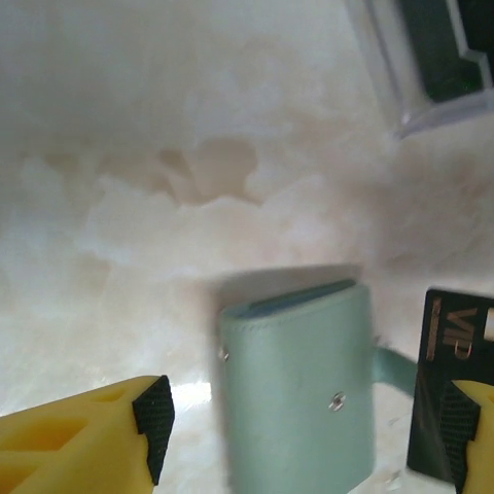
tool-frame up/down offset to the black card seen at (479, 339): down 2cm
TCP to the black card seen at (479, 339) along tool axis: 5cm
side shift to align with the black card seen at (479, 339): right 6cm
